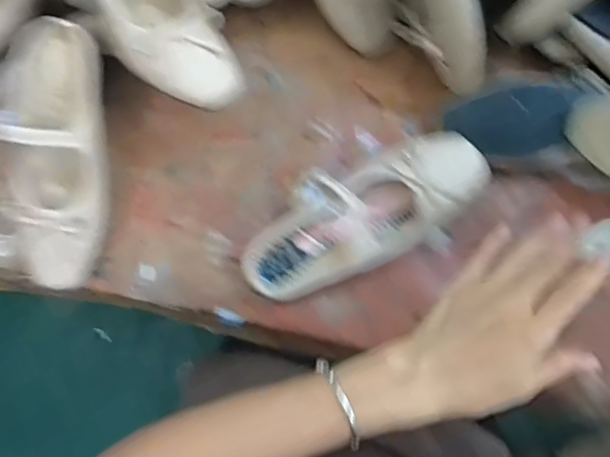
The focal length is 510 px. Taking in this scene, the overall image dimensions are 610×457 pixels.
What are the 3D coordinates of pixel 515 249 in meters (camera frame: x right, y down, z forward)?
(0.147, 0.013, 0.379)

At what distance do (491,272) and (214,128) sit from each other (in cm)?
29.4

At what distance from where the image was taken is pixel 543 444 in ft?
3.504

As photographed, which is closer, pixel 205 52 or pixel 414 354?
pixel 414 354

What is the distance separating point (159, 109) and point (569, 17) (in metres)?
0.406

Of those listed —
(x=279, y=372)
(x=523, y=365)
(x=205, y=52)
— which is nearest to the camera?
(x=523, y=365)

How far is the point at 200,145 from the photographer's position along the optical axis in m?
0.511

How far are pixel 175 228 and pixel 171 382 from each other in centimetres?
76.6

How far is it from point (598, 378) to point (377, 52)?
37.0 cm

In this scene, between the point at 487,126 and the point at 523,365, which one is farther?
the point at 487,126

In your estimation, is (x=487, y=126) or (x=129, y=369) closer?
(x=487, y=126)

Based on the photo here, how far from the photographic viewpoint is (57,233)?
0.444 meters

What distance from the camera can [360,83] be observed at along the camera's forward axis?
0.530 metres

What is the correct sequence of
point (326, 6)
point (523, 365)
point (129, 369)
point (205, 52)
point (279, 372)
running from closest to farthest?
point (523, 365)
point (205, 52)
point (326, 6)
point (279, 372)
point (129, 369)

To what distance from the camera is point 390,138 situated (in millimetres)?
521

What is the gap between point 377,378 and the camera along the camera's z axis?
366 mm

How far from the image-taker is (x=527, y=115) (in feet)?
1.614

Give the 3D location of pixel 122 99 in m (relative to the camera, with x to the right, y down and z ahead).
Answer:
(-0.184, -0.132, 0.496)

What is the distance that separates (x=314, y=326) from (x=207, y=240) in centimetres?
13.2

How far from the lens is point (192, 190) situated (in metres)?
0.508

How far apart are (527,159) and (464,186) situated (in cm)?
8.2

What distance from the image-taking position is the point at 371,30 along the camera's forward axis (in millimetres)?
505

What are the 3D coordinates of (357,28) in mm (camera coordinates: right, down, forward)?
(51, -201, 501)
